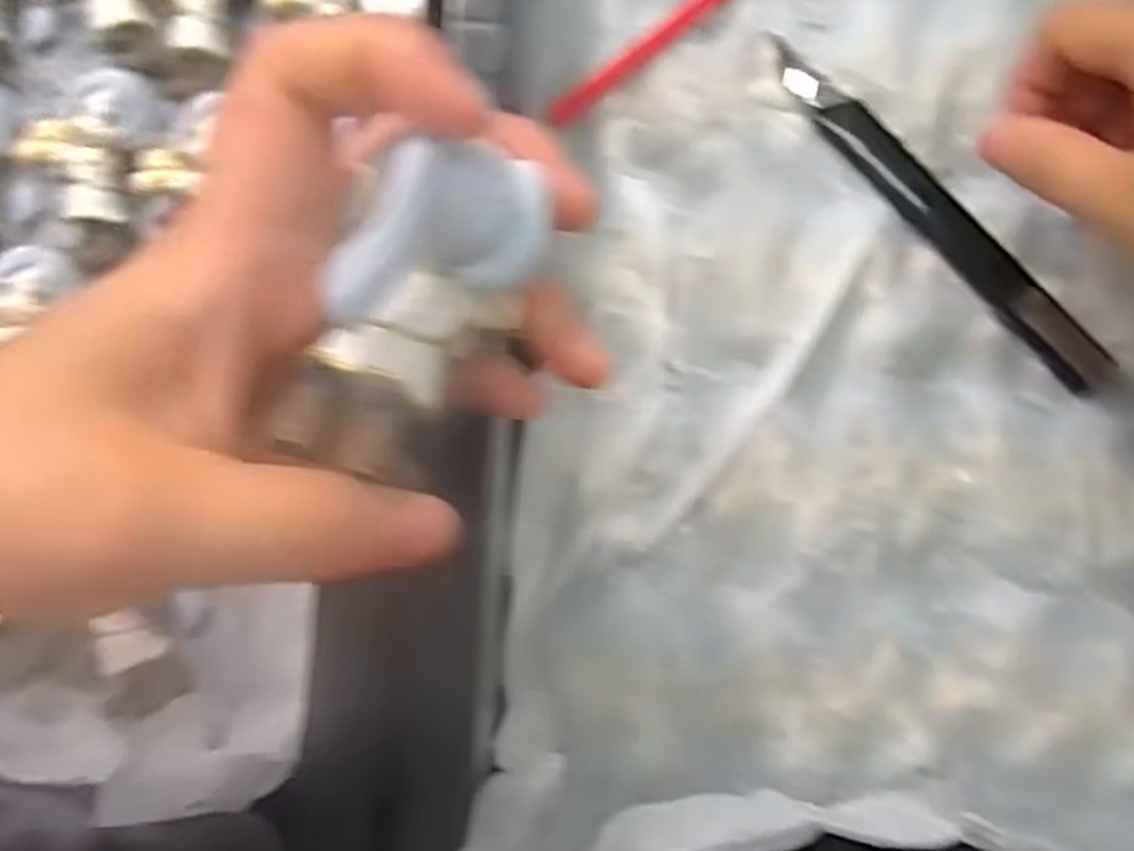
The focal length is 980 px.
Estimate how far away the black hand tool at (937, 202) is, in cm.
30.6
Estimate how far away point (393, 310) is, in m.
0.152
